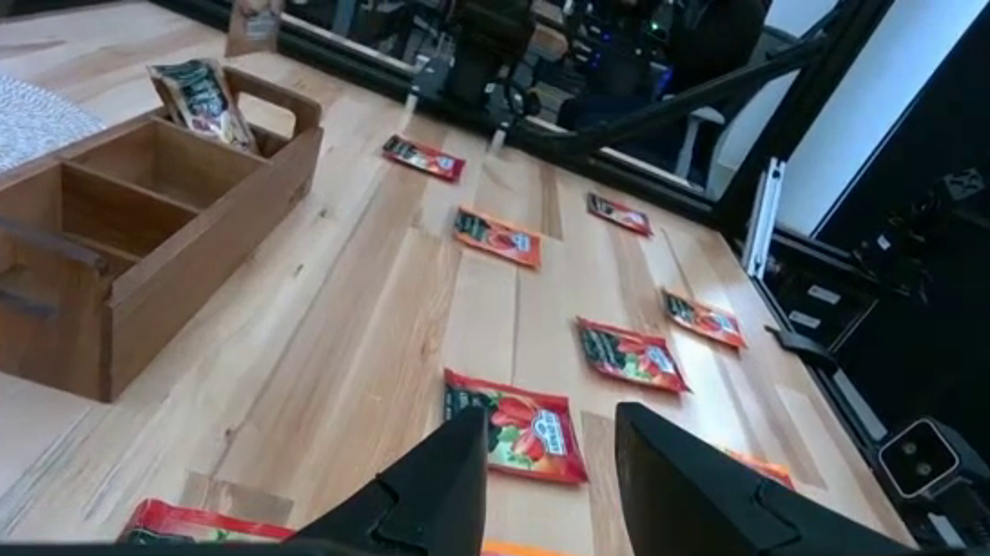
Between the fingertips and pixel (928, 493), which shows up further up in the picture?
The fingertips.

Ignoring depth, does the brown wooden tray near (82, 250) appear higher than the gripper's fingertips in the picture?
Yes.

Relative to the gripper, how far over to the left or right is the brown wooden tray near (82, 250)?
Left: 155 mm.

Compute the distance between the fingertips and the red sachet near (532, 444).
Approximately 196 mm.

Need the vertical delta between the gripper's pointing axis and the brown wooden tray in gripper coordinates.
Up: 13 mm.

